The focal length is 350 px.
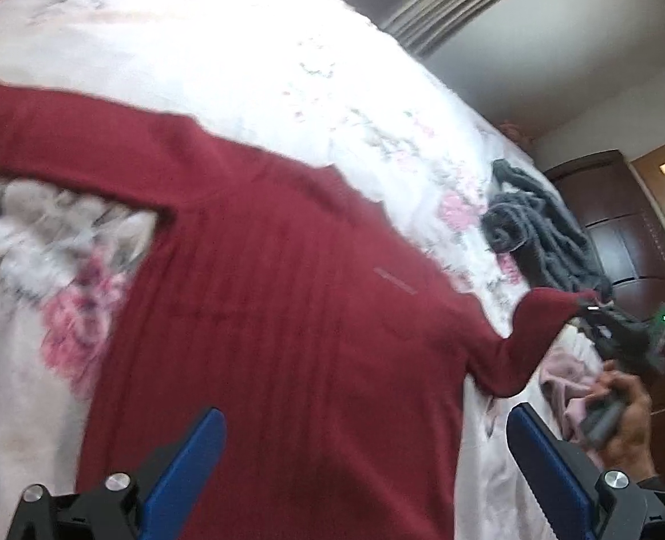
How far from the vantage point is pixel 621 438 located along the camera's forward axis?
0.872 ft

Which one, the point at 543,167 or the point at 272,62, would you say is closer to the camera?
the point at 272,62

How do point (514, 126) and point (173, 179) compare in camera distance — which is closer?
point (173, 179)

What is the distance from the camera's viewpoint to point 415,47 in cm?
151.0

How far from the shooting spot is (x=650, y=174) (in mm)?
1186

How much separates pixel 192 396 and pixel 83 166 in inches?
9.97

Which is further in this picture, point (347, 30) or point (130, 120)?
point (347, 30)

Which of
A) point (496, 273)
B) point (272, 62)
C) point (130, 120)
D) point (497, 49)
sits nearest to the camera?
point (130, 120)

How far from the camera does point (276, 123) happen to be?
1.867ft

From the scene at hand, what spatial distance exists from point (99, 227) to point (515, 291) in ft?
2.880

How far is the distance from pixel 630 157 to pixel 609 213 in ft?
1.551

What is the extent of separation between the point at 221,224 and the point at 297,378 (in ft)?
0.610

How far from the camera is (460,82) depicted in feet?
5.621

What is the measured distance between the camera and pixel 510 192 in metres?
1.019

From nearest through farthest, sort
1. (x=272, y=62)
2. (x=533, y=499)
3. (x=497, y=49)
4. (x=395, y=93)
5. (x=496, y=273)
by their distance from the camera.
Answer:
(x=533, y=499)
(x=272, y=62)
(x=496, y=273)
(x=395, y=93)
(x=497, y=49)

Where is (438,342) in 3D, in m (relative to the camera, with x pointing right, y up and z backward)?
(0.163, -0.111, -0.521)

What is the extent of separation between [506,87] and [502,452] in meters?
1.960

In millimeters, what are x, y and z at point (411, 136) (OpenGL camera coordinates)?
(199, 354, -863)

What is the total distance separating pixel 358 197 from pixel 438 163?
394 mm

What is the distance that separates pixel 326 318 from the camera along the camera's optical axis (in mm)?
412

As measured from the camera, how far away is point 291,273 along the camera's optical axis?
41.2 cm

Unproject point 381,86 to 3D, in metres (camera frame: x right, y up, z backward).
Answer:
(0.127, 0.527, -0.905)

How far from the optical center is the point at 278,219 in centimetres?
44.1
